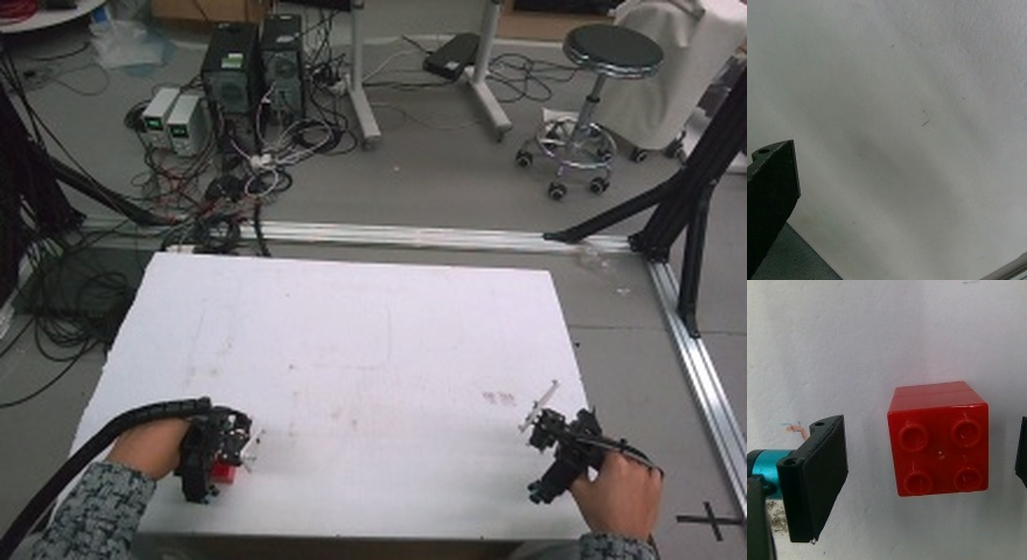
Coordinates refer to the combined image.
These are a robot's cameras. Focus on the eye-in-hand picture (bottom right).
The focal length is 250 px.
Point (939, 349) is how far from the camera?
Approx. 11.0 centimeters.

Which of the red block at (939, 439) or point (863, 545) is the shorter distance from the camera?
The red block at (939, 439).

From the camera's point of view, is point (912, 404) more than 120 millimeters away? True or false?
False.

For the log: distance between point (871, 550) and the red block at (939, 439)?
Approx. 9.8 centimeters.

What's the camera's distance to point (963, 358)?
Approx. 11.0 centimeters.

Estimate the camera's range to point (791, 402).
Approx. 12.1 centimeters.

